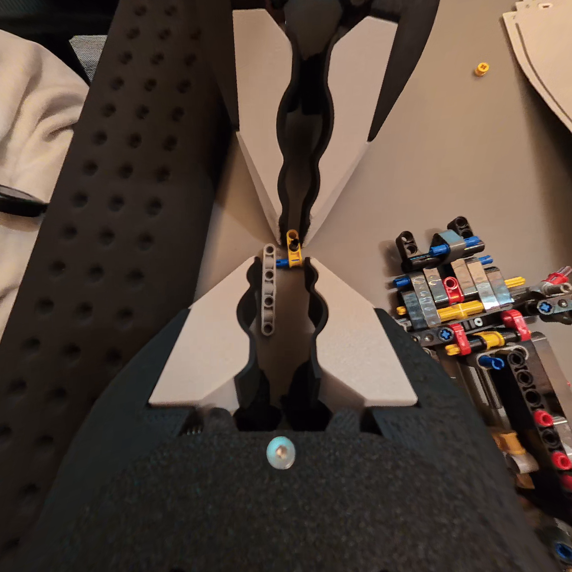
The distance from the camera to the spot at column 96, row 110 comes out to 15.9 centimetres.
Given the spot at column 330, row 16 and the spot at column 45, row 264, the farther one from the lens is the spot at column 45, row 264.
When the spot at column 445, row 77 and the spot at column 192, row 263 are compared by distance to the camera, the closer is the spot at column 192, row 263.
